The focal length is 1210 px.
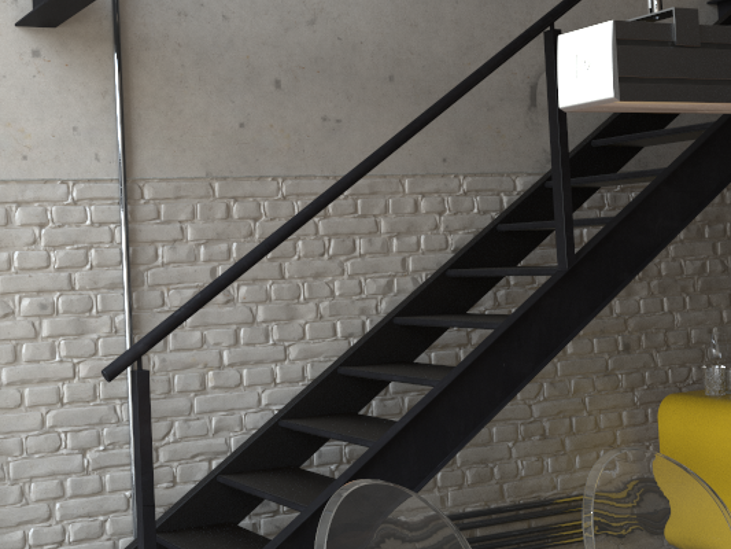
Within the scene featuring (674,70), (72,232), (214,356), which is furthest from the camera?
(214,356)

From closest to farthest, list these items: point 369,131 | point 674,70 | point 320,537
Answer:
point 674,70 < point 320,537 < point 369,131

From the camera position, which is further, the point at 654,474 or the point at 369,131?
the point at 369,131

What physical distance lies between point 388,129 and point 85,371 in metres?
1.53

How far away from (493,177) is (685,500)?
2342 mm

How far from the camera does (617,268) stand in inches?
164

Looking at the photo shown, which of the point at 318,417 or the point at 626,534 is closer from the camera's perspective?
the point at 626,534

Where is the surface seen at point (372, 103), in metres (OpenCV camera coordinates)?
(0.03, -0.67, 4.75)

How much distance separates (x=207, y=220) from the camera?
439 cm

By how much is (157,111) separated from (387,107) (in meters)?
0.97

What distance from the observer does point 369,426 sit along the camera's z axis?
4.05 m

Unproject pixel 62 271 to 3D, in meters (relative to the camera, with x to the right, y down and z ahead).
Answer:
(-1.04, -0.01, 4.12)

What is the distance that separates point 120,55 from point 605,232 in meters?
1.77

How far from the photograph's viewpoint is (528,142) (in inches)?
202

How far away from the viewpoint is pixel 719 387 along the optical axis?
5.20 m

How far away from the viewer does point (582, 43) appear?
184cm

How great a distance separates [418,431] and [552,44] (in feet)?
4.38

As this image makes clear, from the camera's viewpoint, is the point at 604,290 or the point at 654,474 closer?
the point at 654,474

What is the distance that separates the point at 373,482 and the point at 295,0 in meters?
2.47

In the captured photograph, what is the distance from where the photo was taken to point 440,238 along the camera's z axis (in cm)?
491

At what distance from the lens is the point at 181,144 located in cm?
433

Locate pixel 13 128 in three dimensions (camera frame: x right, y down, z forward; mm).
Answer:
(-1198, -495, 4019)

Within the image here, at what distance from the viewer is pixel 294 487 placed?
12.8ft
